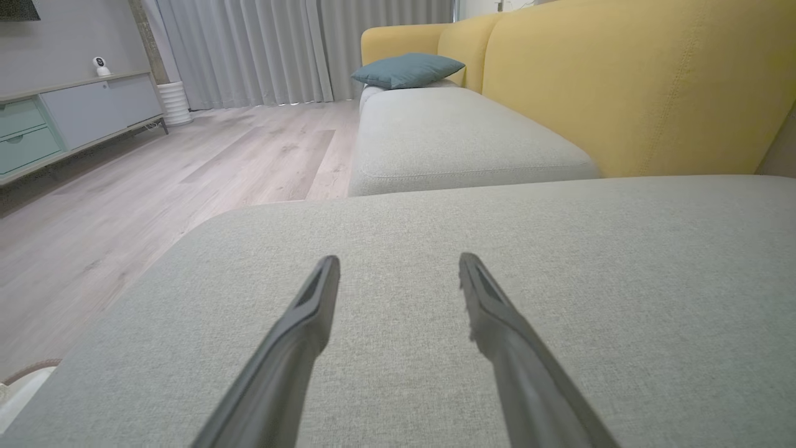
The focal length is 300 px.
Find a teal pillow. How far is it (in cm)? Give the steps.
Position in the image: (407, 69)
Edge pixels: (352, 75), (465, 66)
Apparent span = √((465 - 352)² + (75 - 66)²) = 113 px
True span ≈ 65.3 cm
Depth = focal length × true span / apparent span = 300 × 65.3 / 113 = 173.4 cm
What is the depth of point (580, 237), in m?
0.326
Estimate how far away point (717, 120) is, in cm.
54.3
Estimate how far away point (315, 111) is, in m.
3.068
